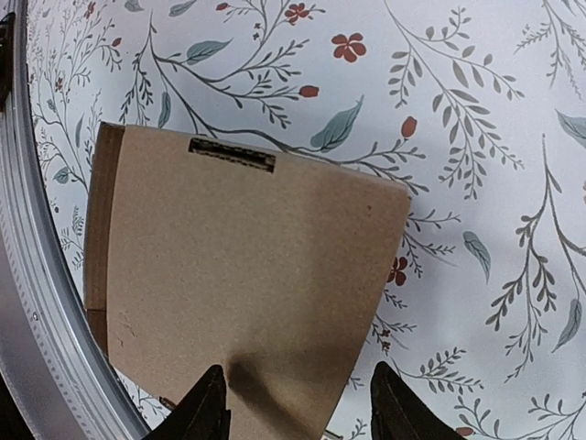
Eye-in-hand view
Measuring x from the photo's centre, increasing to the left, is the metal rail located at 70,396's horizontal error negative or positive?
A. positive
B. negative
A
If the robot shifts sideways to the camera's left, does it go toward or away from the metal rail located at 70,396?
A. away from
B. toward
B
